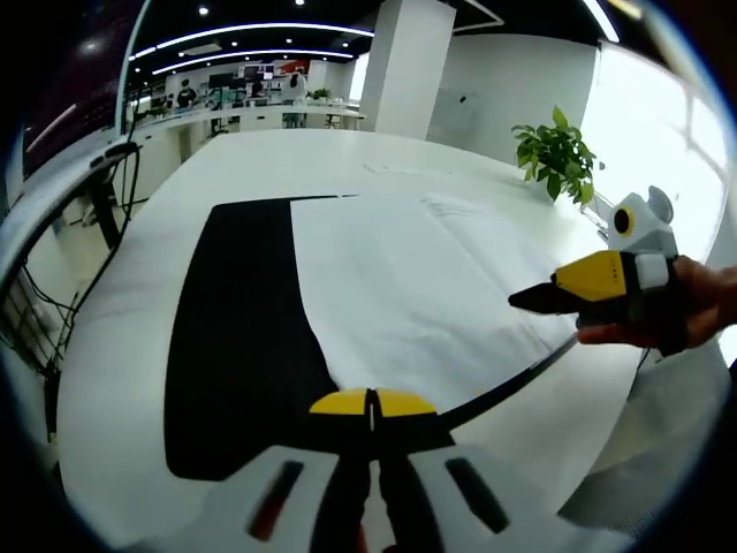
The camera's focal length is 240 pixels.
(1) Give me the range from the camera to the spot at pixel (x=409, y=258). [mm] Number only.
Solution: 246
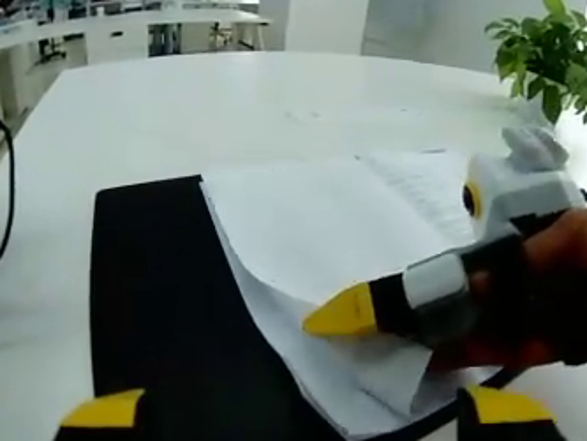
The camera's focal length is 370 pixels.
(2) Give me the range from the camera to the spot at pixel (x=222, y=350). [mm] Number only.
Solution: 220
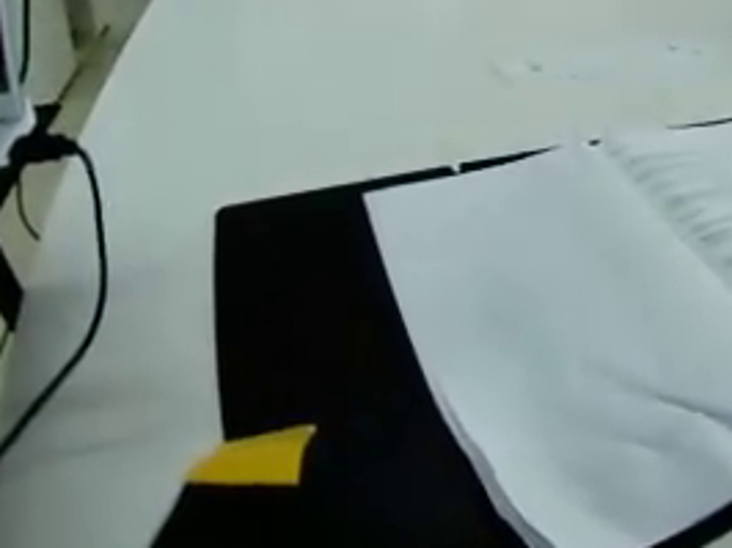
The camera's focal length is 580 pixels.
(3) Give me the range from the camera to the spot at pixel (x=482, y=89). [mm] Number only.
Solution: 541
